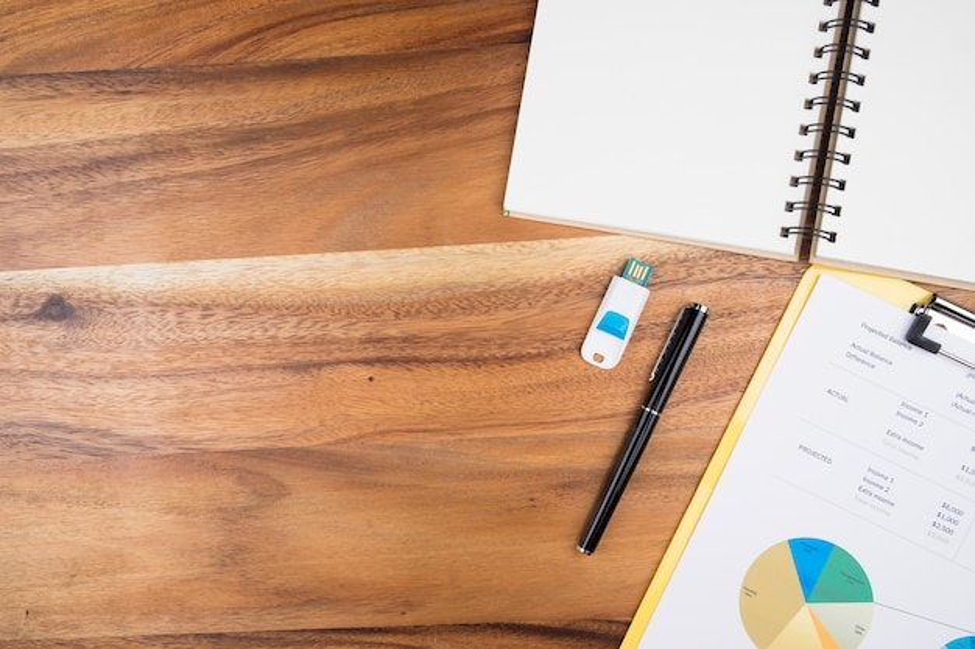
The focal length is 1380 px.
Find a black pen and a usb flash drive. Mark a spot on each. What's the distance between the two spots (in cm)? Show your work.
Black pen: pixel (645, 417), depth ≈ 67.8 cm
Usb flash drive: pixel (617, 316), depth ≈ 68.2 cm
Offset in the image plane ≈ 5.2 cm
Depth offset = 68.2 − 67.8 = 0.4 cm
Straight-line distance = √(offset in the image plane² + depth offset²) = √(5.2² + 0.4²) = 5.2 cm
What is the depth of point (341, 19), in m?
0.715
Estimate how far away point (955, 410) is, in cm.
67.9
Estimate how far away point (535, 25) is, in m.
0.705
